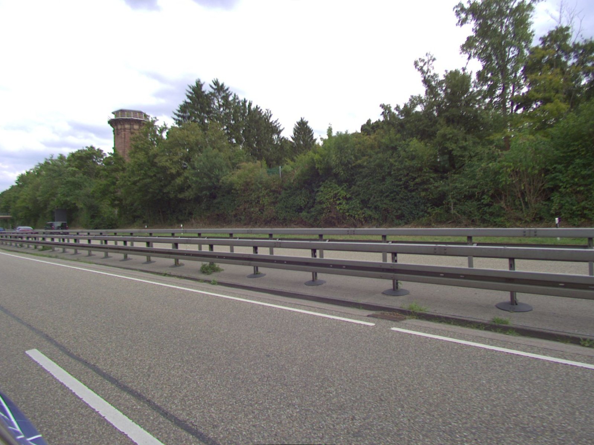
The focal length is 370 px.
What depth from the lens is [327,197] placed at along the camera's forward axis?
28.7 metres

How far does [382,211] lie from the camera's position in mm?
26043

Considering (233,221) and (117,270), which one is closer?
(117,270)

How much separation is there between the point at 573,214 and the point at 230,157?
34.6 m

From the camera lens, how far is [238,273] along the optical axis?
10210mm

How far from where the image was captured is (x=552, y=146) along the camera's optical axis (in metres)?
19.5

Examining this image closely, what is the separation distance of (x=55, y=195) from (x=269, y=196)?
220 feet

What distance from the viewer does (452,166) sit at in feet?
89.1

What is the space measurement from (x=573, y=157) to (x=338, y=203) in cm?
1446

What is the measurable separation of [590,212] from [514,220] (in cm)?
342

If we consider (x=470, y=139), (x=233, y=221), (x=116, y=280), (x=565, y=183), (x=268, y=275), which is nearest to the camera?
(x=268, y=275)

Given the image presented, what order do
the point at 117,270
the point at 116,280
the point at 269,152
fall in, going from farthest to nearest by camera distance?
1. the point at 269,152
2. the point at 117,270
3. the point at 116,280

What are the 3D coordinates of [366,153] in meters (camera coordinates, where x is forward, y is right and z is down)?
(28.55, 5.33, -5.16)

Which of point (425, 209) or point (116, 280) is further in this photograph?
point (425, 209)

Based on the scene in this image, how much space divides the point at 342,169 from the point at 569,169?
14.0 meters

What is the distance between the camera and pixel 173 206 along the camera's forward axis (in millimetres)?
48429

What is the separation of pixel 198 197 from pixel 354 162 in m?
22.6

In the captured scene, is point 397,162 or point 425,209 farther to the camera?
point 397,162

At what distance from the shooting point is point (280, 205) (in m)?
33.3

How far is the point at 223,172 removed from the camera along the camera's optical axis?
42461 mm

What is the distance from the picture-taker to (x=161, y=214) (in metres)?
48.2

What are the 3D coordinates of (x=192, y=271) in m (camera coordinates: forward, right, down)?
(11.16, -3.16, 1.43)

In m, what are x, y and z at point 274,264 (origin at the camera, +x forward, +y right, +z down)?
(8.74, -0.52, 0.97)
